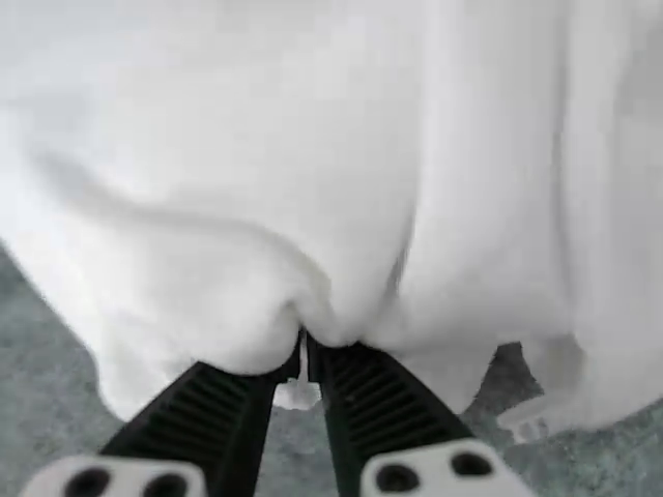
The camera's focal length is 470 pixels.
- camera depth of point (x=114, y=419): 13 cm
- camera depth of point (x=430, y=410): 9 cm
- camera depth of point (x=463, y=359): 12 cm
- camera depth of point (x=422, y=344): 11 cm
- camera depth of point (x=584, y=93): 10 cm
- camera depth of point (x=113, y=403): 13 cm
